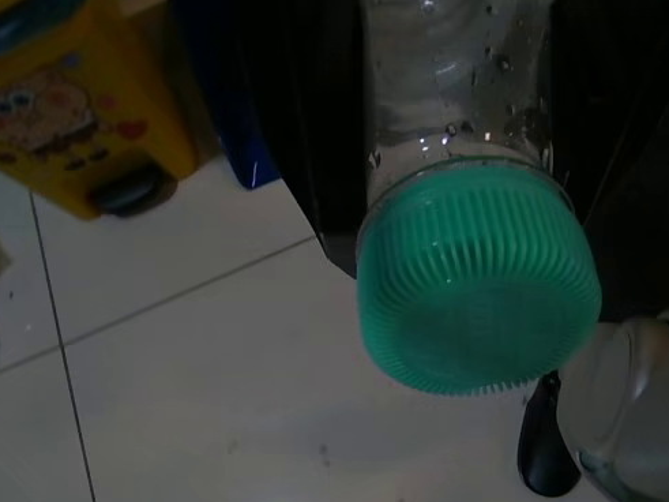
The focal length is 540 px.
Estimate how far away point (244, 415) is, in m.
0.640
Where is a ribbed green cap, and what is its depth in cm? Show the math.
Location: (481, 289)
Endpoints: (359, 296), (592, 261)
Span in the image = √((592 - 359)² + (296 - 261)²) = 236 px
True span ≈ 2.9 cm
Depth = focal length × true span / span in the image = 540 × 2.9 / 236 = 6.6 cm
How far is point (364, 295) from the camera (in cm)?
6.9
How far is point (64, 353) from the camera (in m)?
0.688
